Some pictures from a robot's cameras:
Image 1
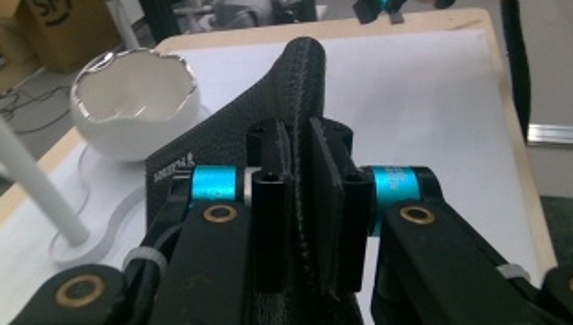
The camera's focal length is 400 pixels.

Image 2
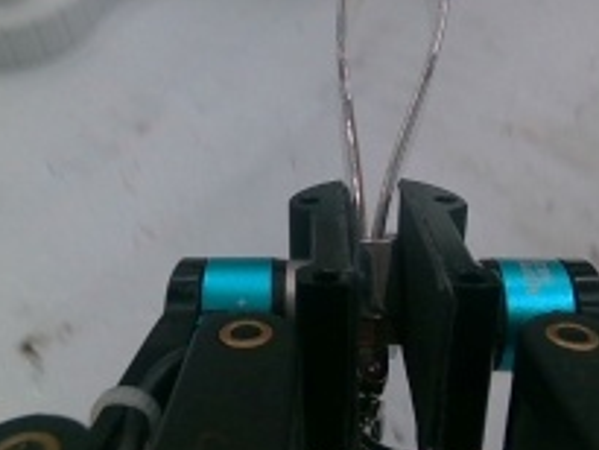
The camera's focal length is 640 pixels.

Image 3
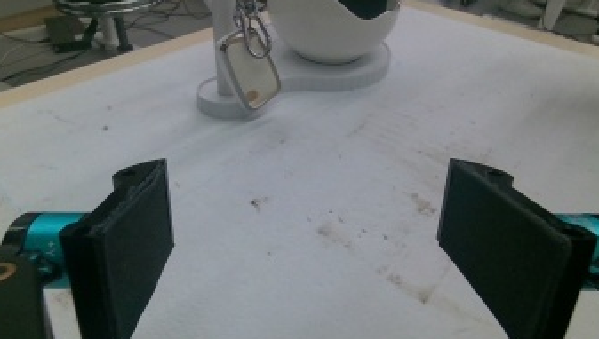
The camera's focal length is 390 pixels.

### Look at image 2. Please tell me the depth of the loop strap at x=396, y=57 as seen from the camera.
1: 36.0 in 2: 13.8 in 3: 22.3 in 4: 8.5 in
4: 8.5 in

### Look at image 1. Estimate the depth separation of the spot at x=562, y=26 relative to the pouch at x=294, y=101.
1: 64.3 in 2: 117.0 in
1: 64.3 in

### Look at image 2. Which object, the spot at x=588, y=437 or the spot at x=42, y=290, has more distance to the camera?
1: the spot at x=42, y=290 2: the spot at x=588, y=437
1: the spot at x=42, y=290

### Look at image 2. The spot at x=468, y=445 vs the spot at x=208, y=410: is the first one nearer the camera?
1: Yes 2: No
2: No

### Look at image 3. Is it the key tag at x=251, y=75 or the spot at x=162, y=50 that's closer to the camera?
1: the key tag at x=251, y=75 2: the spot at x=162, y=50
1: the key tag at x=251, y=75

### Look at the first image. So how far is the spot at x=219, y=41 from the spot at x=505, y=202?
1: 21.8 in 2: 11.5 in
1: 21.8 in

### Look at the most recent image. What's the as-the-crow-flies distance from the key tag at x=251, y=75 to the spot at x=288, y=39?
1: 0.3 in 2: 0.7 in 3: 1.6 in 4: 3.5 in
4: 3.5 in

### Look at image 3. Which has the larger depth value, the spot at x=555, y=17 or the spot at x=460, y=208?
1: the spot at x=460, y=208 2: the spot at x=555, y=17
2: the spot at x=555, y=17

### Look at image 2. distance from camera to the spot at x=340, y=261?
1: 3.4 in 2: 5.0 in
1: 3.4 in

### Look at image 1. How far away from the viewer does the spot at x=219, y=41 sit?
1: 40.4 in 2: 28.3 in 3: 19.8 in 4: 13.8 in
2: 28.3 in

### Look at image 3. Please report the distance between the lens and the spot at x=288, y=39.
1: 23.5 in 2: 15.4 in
2: 15.4 in

